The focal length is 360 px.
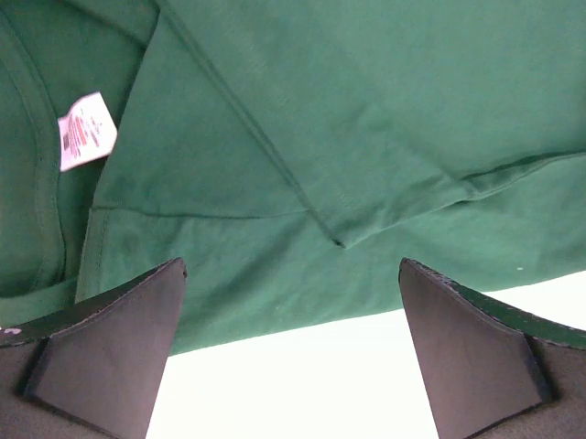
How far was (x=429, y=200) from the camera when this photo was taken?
9.32 inches

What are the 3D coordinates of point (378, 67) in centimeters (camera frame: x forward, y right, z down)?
(20.0, 4.8, -9.0)

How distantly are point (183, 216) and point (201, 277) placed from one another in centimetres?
3.9

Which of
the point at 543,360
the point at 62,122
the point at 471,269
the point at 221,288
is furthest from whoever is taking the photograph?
the point at 471,269

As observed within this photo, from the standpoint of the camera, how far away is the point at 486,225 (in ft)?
0.840

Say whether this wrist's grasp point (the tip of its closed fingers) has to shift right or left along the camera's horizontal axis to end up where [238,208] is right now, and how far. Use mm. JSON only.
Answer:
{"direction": "left", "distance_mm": 29}

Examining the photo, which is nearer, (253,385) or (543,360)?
(543,360)

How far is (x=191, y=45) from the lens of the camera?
0.171 metres

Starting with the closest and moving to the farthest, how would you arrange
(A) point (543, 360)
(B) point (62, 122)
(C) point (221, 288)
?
(A) point (543, 360), (B) point (62, 122), (C) point (221, 288)

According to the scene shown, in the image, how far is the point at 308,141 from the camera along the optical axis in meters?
0.203

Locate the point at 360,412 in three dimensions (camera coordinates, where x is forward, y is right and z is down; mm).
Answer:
(286, 54, 148)

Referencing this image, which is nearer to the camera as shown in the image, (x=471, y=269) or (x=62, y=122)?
(x=62, y=122)

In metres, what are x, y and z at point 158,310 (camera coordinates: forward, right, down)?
(0.120, -0.044, 0.028)

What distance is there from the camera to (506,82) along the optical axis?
0.230m

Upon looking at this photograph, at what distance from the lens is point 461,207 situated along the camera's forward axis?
0.794ft

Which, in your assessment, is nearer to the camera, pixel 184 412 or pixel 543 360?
pixel 543 360

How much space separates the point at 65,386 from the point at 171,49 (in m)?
0.152

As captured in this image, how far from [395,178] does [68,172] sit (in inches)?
7.22

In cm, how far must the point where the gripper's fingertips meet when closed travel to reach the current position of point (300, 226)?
7.3

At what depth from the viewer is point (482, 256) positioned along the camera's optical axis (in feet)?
0.876

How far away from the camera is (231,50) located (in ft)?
0.579

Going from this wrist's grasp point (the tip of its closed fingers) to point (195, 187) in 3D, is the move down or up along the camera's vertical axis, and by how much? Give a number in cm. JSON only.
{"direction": "up", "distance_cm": 3.8}

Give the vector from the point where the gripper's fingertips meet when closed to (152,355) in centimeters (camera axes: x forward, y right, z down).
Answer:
(-3.5, -4.3, 2.4)

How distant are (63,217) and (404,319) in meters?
0.229

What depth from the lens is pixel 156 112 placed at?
17.6cm

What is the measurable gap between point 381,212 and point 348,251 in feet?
0.110

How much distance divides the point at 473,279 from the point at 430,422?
144 millimetres
